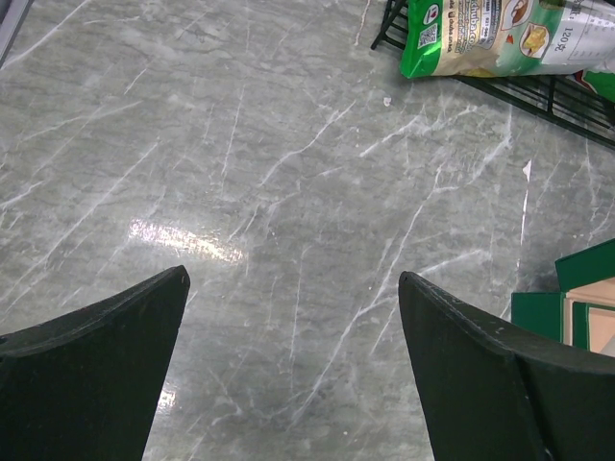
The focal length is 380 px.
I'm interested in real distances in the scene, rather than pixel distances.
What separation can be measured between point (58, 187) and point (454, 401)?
1.049 feet

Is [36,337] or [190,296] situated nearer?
[36,337]

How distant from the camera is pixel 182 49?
338mm

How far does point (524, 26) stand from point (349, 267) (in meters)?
0.256

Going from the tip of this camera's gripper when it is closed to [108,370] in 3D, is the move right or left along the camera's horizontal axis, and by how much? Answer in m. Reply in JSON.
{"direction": "left", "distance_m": 0.043}

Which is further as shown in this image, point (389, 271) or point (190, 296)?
point (389, 271)

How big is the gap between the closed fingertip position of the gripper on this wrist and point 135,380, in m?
0.065

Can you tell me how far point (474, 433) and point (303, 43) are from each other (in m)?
0.371

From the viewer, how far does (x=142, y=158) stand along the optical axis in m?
0.315

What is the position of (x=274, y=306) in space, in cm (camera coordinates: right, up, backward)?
(-2.7, -6.3, -32.2)

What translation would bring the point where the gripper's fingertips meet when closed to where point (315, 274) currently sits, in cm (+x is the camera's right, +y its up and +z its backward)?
(1.4, -1.9, -18.6)

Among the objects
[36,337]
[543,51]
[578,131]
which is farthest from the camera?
[578,131]

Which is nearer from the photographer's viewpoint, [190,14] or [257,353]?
[257,353]

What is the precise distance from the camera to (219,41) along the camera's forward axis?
0.348 metres

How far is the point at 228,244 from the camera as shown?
0.321m

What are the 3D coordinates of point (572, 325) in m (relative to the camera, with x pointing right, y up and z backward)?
(0.227, -0.079, -0.318)

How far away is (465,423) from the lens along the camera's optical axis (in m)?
0.086

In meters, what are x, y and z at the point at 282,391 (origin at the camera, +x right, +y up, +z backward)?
(-0.019, -0.132, -0.313)

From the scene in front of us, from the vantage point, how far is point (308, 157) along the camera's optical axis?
0.352m

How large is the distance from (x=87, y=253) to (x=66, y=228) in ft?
0.084

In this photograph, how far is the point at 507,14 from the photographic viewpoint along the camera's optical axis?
31.2cm

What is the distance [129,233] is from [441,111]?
328mm

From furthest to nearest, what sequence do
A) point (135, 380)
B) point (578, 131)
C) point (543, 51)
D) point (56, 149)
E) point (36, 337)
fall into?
point (578, 131) → point (543, 51) → point (56, 149) → point (135, 380) → point (36, 337)

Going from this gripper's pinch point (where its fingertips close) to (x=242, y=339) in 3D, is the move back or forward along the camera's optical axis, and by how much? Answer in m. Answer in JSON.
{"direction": "forward", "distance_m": 0.162}

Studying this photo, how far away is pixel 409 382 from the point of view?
34.1cm

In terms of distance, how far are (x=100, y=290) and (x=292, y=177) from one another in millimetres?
184

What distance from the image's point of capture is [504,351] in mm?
72
